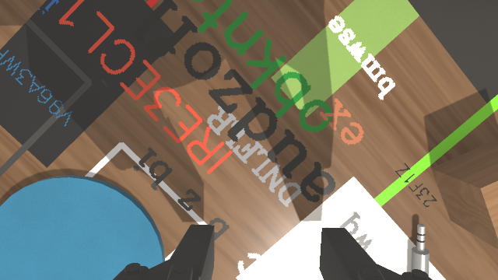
| the plug at 420,251 offset from fingertips (centimeters; use signs: + is right and down and forward) | 7.8, 1.0, 1.4 |
| the coaster at 74,231 side relative to gripper (left/right) | left |
